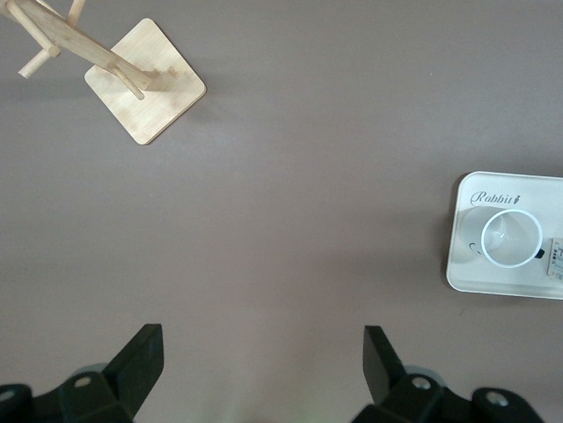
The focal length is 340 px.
> What is the true 3D distance from point (391,33) to point (499,80), in centimeters? Format: JSON
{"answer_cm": 20.6}
> Estimate the true distance between point (296,241) and point (398,160). Measure in centimeters. Format: JSON
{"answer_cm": 23.6}
> Taking 110 cm as the threshold, is point (515,64) beyond it from the camera? Format: JSON
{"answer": false}
> In the actual world, point (72,280) is how far from point (515,64), in centimeters? Format: JSON
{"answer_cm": 90.4}
